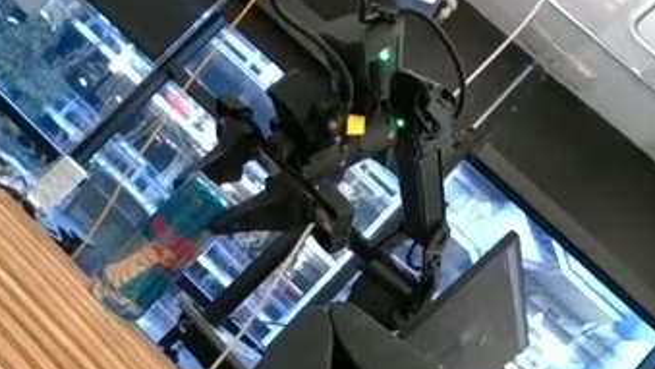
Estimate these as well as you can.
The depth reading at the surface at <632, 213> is 377 cm.
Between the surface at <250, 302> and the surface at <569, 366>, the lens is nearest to the surface at <250, 302>.
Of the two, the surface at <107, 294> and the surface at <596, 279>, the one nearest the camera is the surface at <107, 294>.
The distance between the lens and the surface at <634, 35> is 325 cm.
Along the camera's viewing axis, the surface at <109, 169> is 342 cm out.
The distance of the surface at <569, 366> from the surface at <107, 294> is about 361 cm.
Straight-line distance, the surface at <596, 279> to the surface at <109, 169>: 285 cm.
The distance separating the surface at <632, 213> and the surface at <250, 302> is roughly 309 cm.
